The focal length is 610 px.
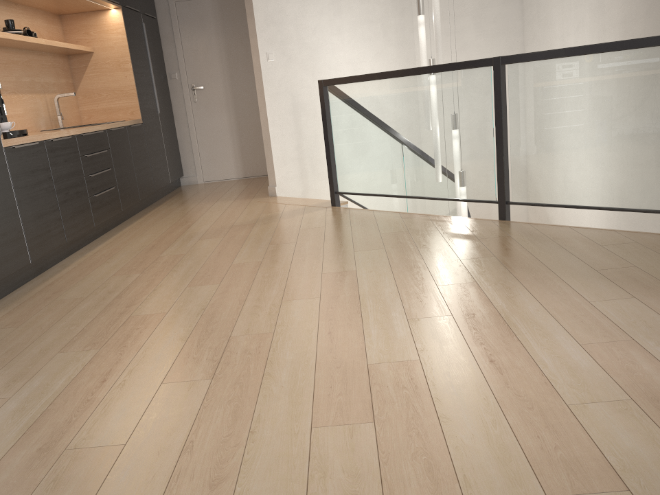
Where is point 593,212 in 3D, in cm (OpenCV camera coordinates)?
(235, -31, 545)

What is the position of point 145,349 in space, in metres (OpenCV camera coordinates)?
(-0.74, 0.41, 2.44)

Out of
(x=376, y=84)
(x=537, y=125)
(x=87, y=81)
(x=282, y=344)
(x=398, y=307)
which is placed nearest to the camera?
(x=282, y=344)

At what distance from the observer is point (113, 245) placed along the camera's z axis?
4.43m

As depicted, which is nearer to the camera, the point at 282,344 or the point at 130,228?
the point at 282,344

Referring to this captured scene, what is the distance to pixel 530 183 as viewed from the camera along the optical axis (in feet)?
12.2

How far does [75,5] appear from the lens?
5.35m

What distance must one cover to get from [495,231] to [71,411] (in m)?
2.56

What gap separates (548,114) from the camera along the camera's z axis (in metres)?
3.53

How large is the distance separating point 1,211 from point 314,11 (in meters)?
3.64

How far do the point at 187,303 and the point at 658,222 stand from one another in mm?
3353

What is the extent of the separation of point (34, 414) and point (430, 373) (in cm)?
131

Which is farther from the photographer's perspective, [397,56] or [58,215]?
[397,56]

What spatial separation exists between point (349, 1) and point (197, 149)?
247 centimetres

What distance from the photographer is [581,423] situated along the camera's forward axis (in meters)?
1.61

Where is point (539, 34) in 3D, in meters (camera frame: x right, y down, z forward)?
(2.18, -2.22, 6.39)

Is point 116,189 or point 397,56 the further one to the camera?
point 397,56

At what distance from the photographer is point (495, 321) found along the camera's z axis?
233 cm

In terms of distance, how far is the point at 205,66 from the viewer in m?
7.02

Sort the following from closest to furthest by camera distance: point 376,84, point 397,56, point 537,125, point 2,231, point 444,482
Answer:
point 444,482 < point 2,231 < point 537,125 < point 376,84 < point 397,56

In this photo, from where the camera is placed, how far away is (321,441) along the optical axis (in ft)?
5.44

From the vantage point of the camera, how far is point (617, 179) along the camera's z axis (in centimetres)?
335

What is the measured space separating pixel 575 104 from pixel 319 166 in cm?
308
